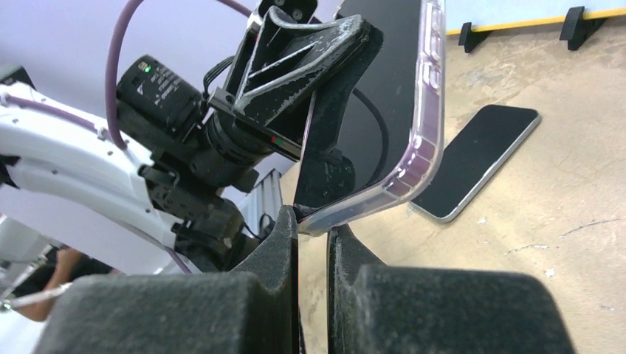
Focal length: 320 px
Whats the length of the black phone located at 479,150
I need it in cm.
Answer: 14.6
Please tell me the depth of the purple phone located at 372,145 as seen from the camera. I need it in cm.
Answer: 10.7
